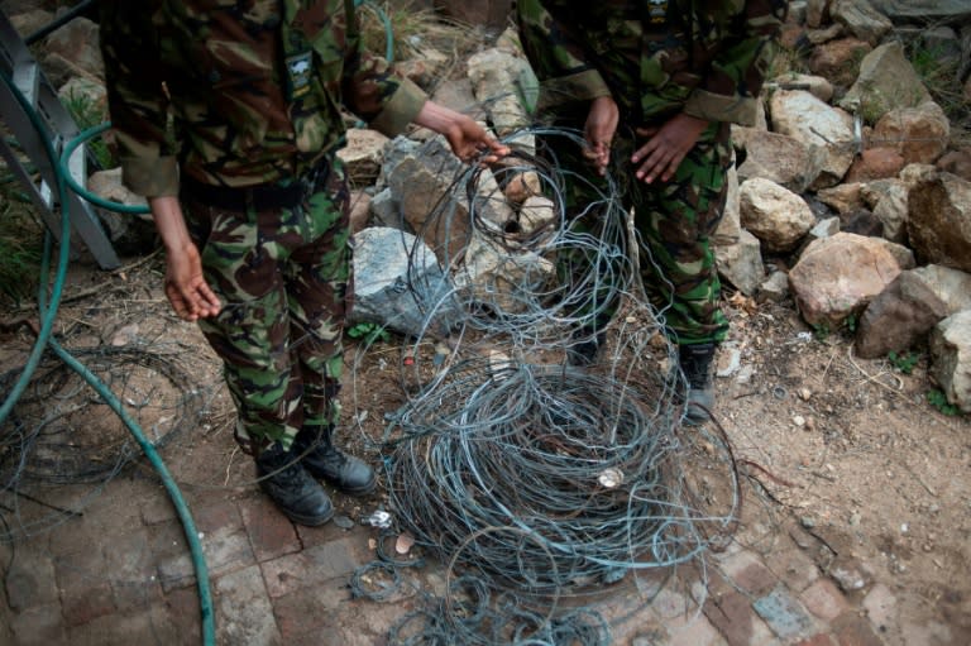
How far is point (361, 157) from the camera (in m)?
4.176
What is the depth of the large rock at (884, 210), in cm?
385.7
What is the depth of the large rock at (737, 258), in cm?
365.0
